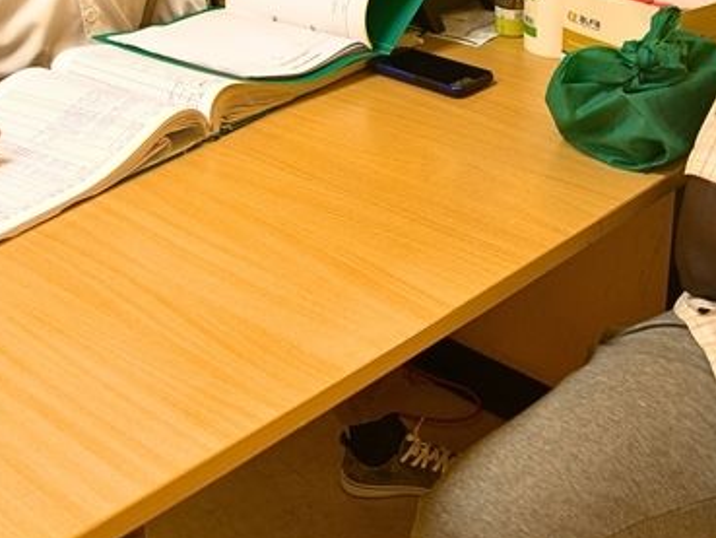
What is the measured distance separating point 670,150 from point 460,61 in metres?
0.42

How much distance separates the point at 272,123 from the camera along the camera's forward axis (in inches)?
68.4

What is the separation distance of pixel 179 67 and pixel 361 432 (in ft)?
2.53

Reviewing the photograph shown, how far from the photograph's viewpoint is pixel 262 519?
7.37ft

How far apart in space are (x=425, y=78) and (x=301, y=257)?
48 cm

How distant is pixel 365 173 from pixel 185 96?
0.83 feet

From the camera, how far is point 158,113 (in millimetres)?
1649

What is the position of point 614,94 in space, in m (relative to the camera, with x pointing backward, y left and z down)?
(-1.60, -0.30, -0.20)

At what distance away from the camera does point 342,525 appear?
2234mm

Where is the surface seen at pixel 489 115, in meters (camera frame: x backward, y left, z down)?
(-1.75, -0.17, -0.19)

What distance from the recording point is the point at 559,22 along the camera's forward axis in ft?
6.20

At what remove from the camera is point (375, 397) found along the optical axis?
2.43 metres

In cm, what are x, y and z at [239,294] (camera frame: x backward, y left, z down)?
(-137, 11, 2)

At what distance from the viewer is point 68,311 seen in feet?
4.40

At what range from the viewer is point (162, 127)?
1603mm

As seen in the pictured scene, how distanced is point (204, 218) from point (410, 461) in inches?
35.9

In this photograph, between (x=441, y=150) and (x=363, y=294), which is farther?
(x=441, y=150)

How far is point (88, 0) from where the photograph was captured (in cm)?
202

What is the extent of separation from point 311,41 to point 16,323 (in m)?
0.70
